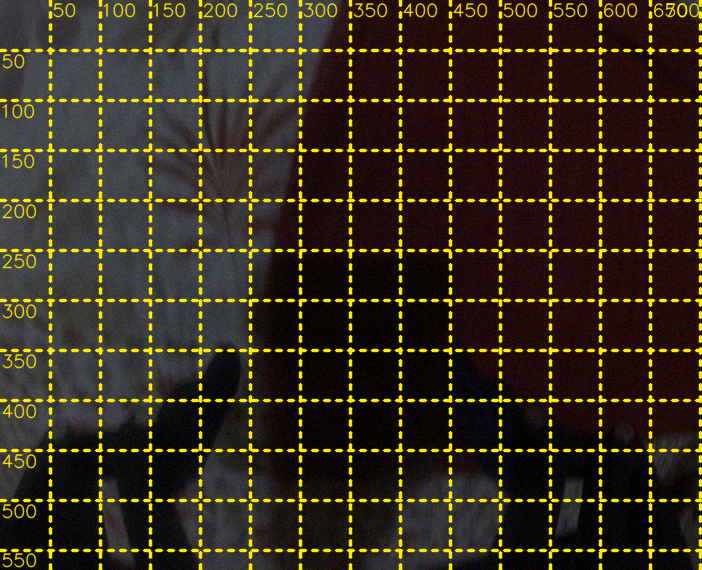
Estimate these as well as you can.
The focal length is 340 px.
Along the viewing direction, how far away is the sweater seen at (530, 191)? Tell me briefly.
The camera is 15 cm from the sweater seen at (530, 191).
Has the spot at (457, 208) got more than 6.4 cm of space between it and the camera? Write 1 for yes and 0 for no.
1
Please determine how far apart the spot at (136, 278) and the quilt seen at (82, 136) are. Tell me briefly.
That's roughly 7 cm.
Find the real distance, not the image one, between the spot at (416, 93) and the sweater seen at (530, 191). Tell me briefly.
Somewhere around 7 cm.
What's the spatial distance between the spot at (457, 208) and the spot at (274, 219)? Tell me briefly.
Around 8 cm.
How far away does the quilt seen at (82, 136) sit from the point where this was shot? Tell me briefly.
The quilt seen at (82, 136) sits about 10 cm away.
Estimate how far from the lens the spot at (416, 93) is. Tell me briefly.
The camera is 14 cm from the spot at (416, 93).
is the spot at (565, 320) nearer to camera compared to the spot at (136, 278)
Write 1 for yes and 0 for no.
0
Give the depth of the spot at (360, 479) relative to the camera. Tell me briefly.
Close to 14 cm.
